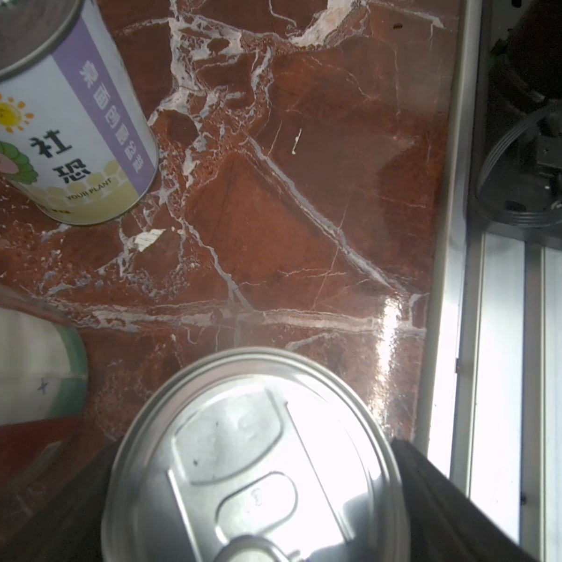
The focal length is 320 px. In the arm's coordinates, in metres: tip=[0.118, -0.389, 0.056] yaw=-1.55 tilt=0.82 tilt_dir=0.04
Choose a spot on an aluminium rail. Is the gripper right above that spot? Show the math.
Aluminium rail: pixel (490, 341)
Going straight down, the gripper lands at: (256, 457)
Gap right in the picture ≈ 0.112 m
Gap up in the picture ≈ 0.041 m
Picture right, in the arm's axes = (cos(yaw), sin(yaw)) = (cos(-1.55), sin(-1.55)) = (0.021, -1.000)
Picture up, in the arm's axes = (-sin(yaw), cos(yaw)) = (1.000, 0.021)
Move = gap right * picture right + gap up * picture up = 0.112 * (0.021, -1.000) + 0.041 * (1.000, 0.021) = (0.043, -0.111) m
Goal = tip + move = (0.118, -0.389) + (0.043, -0.111) = (0.161, -0.500) m
Distance to move = sqrt(0.043^2 + (-0.111)^2) = 0.119 m
Lined up (within 0.02 m)? 0.119 >= 0.02, so no
